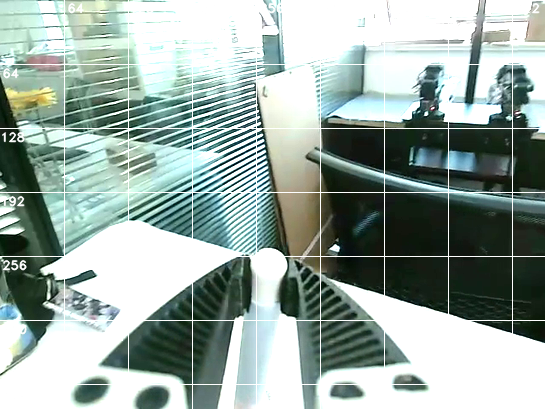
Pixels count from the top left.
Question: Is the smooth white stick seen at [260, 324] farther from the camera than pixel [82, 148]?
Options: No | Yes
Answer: No

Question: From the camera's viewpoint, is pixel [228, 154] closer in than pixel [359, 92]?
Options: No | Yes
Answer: Yes

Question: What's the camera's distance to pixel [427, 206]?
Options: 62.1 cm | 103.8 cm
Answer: 62.1 cm

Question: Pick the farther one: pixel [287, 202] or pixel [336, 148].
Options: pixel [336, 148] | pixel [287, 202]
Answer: pixel [336, 148]

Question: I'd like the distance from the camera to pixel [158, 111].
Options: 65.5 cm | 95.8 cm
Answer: 95.8 cm

